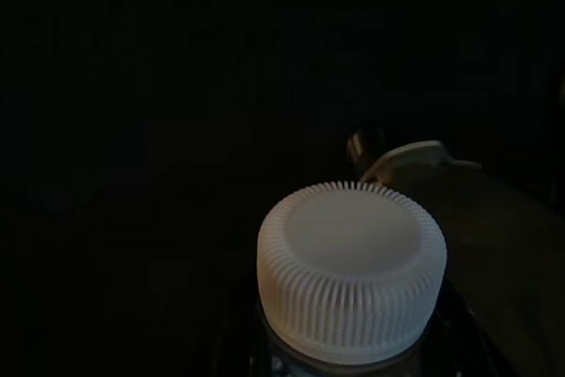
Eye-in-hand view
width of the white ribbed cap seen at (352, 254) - 2.8 centimeters.
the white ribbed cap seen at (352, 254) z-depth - 7.3 centimeters.
